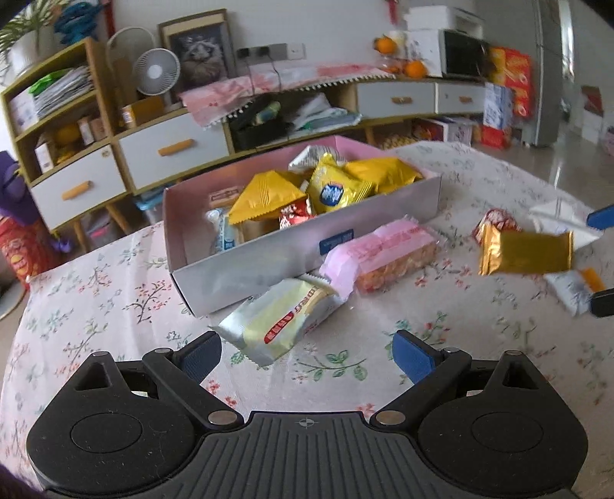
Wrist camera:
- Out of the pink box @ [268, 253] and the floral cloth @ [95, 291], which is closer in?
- The pink box
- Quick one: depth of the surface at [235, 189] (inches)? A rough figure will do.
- 13in
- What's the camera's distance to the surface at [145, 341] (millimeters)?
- 194mm
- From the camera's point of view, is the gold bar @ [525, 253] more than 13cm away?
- Yes
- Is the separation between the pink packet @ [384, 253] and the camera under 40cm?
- Yes
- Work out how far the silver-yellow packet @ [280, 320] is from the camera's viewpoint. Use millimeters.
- 179mm
